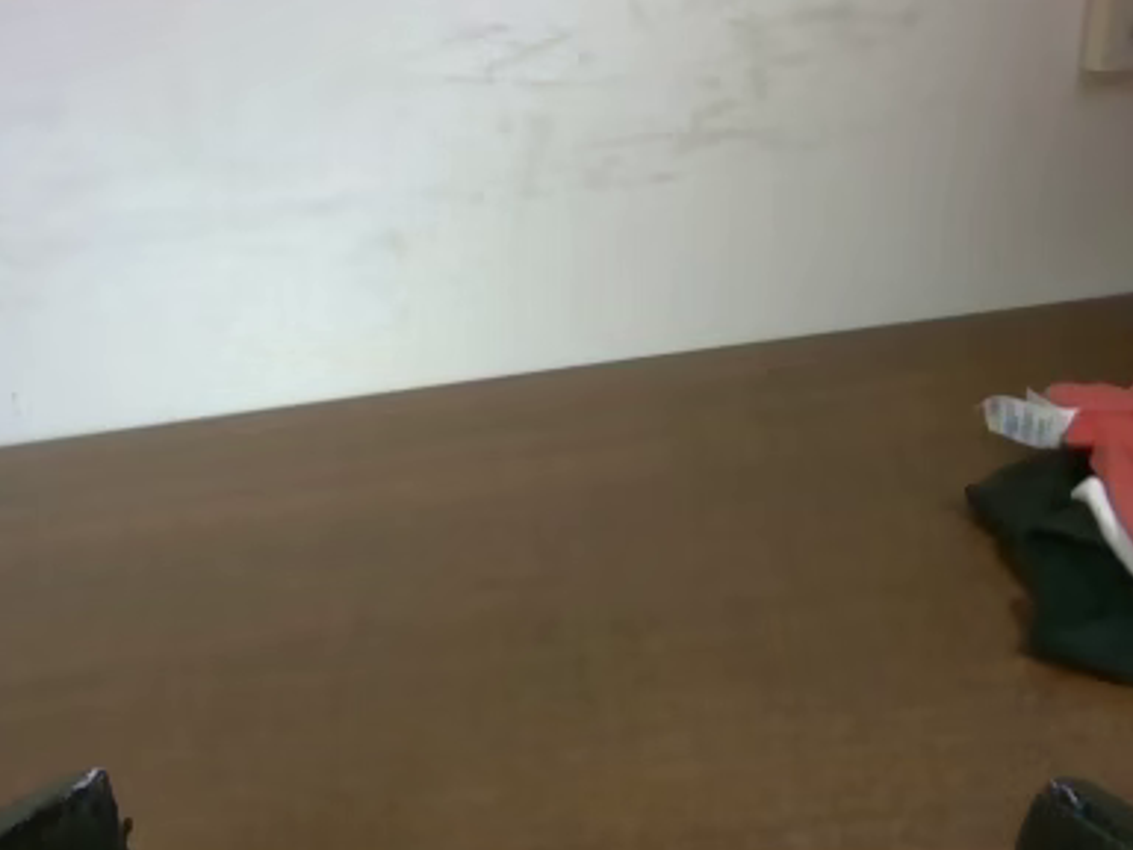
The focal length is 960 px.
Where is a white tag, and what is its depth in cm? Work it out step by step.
Location: (1034, 420)
Edge pixels: (987, 402), (1063, 434)
Size in pixels = sqrt((1063 - 987)^2 + (434 - 402)^2) = 82 px
True size ≈ 4.1 cm
Distance from the camera = focal length * true size / size in pixels = 960 * 4.1 / 82 = 48.0 cm
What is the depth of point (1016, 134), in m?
0.57
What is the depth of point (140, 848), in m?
0.32
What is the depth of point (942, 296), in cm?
61.8
